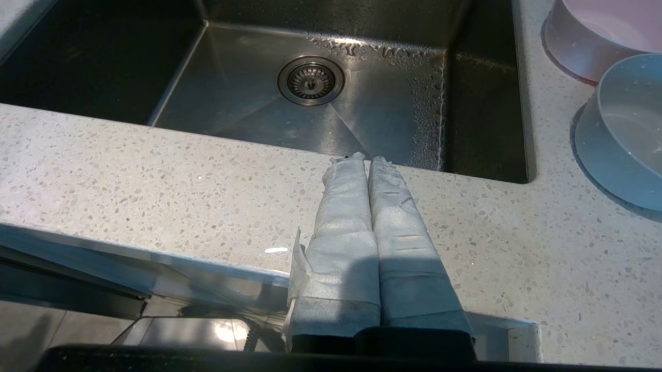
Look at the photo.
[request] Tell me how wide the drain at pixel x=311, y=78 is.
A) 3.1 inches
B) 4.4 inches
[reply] B
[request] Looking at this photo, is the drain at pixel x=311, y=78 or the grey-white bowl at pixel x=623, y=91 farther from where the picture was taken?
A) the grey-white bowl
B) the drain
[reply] B
